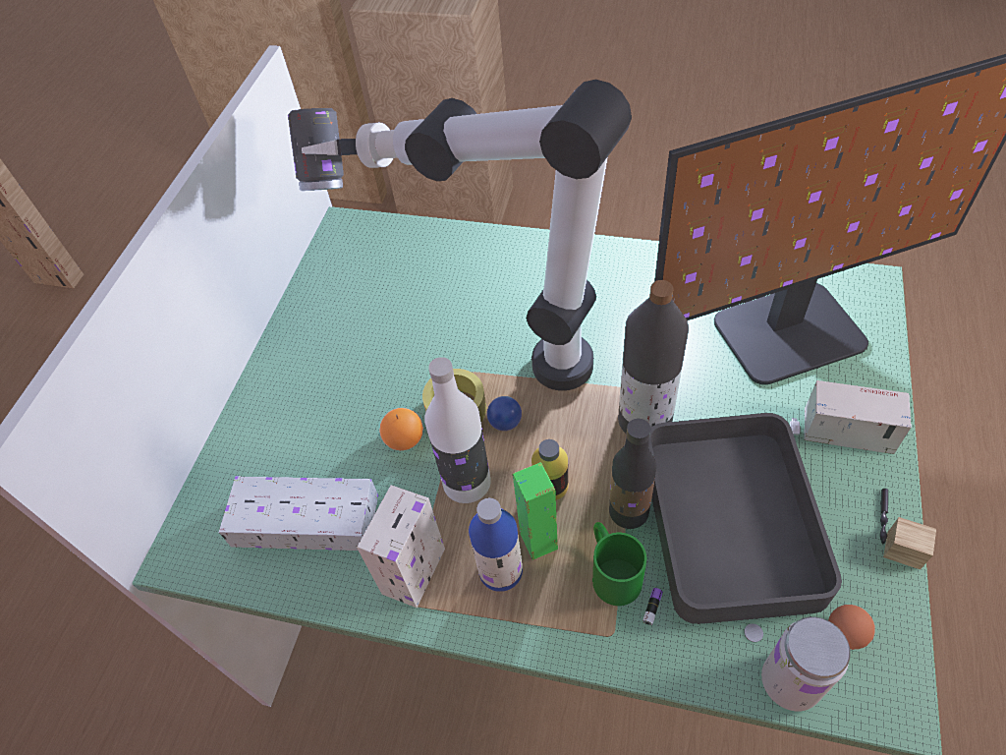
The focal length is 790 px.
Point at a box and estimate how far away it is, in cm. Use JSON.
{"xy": [857, 417], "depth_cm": 116.6}
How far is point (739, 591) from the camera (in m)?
1.101
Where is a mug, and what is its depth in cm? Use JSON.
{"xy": [617, 564], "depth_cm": 113.4}
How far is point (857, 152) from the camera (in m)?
1.057
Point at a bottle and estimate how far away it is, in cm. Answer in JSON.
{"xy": [652, 358], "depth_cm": 108.3}
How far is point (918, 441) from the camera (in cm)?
199.0
